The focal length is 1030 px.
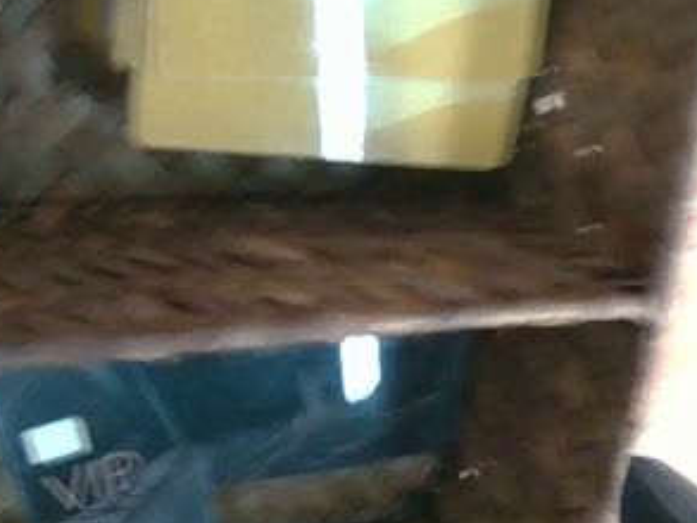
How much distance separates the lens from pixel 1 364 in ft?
0.498

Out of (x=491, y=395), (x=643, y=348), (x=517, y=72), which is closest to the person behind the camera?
(x=643, y=348)

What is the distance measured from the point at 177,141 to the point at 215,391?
0.196 ft

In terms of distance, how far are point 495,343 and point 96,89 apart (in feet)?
0.369

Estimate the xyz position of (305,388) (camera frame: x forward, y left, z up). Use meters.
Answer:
(0.244, 0.010, -0.031)

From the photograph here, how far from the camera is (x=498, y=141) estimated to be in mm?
236

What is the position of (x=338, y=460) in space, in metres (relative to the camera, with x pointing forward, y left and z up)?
(0.255, 0.002, -0.050)

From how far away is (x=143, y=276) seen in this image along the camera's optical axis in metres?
0.185

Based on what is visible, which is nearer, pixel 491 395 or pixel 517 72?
pixel 517 72

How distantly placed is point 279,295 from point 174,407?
6.2 centimetres

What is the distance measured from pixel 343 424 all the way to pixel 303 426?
1.1cm

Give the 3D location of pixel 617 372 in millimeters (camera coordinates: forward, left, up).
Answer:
(215, -57, -24)

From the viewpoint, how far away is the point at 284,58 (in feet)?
0.686

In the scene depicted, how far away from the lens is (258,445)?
9.61 inches

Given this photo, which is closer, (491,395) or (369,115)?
(369,115)

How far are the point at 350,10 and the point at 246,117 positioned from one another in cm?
3.0

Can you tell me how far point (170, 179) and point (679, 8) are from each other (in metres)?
0.113

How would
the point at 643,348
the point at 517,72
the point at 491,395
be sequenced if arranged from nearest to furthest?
the point at 643,348, the point at 517,72, the point at 491,395

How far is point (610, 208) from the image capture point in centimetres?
21.8

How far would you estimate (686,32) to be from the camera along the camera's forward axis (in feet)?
0.641

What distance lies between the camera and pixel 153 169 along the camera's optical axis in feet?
0.762

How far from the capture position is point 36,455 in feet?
0.731

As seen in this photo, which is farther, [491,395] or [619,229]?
[491,395]
